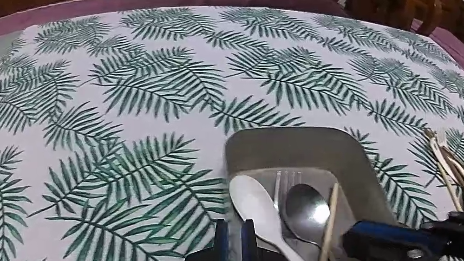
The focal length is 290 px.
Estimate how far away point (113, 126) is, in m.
0.31
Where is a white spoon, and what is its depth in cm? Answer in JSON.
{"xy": [252, 201], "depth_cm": 24.4}
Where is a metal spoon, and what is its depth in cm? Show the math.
Location: (304, 211)
Edges: (297, 237), (313, 187)
Apparent size = √((313 − 297)² + (237 − 187)²) = 52 px
True size ≈ 4.4 cm
Depth = focal length × true size ÷ apparent size = 290 × 4.4 ÷ 52 = 24.5 cm
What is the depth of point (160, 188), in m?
0.26
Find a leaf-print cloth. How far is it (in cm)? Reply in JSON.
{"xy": [74, 178], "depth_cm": 25.3}
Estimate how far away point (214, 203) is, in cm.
25.0
